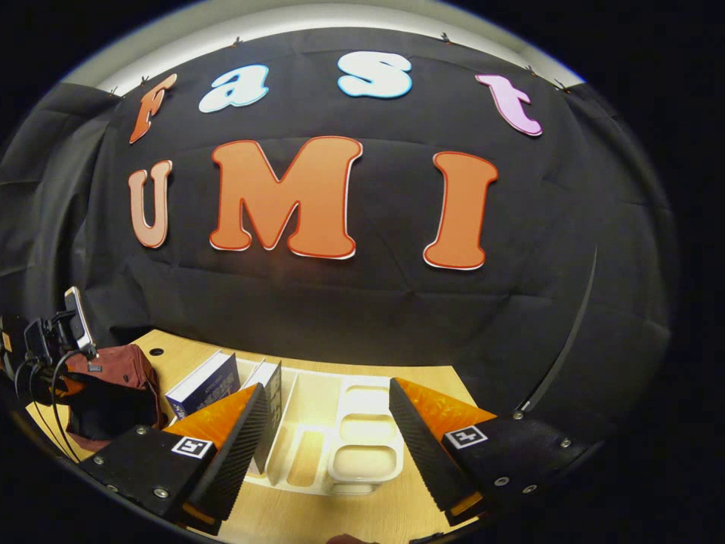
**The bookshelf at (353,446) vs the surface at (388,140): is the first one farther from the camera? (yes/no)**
no

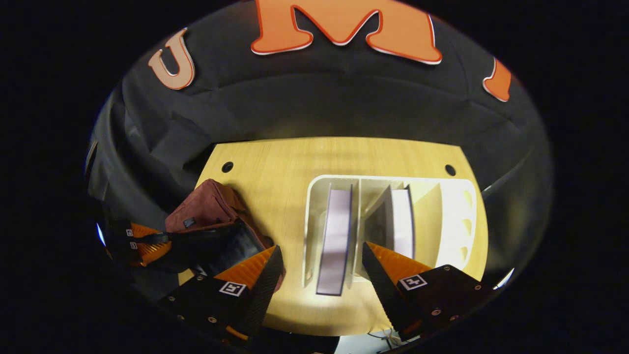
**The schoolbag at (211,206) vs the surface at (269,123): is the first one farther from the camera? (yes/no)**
no

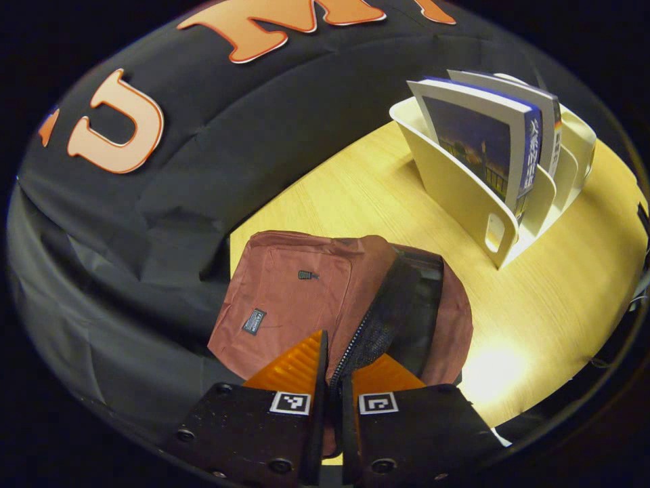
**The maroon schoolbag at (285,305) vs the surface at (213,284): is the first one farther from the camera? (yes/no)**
no

